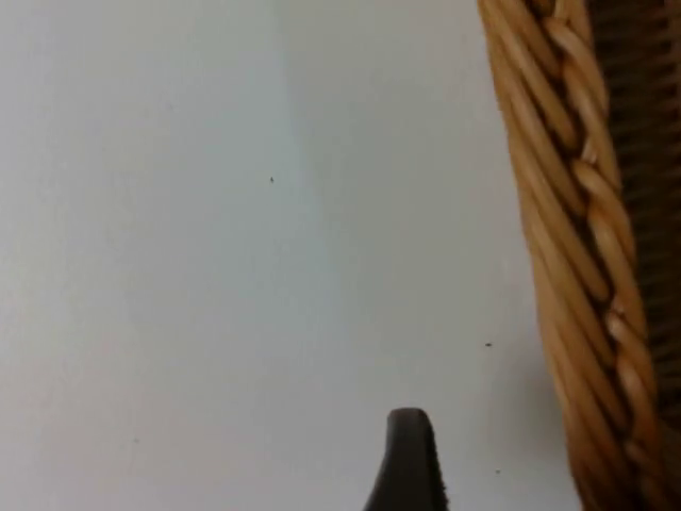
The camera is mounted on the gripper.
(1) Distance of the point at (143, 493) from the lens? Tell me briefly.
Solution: 6.5 in, roughly.
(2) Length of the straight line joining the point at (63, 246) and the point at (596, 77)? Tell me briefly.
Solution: Straight line: 5.0 in.
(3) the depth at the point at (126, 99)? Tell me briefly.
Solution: It's about 6.4 in away.
